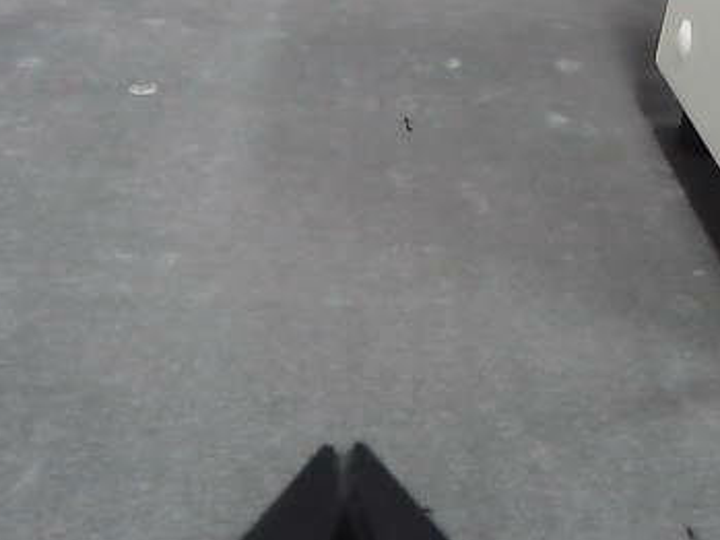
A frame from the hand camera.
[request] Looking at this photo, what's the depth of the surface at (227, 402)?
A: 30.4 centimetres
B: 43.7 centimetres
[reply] A
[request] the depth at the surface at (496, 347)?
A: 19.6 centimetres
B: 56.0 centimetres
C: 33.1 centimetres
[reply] C
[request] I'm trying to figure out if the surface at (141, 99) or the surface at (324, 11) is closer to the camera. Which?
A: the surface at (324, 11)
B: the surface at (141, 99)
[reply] B
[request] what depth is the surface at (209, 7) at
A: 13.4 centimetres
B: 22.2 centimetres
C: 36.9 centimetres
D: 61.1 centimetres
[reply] D
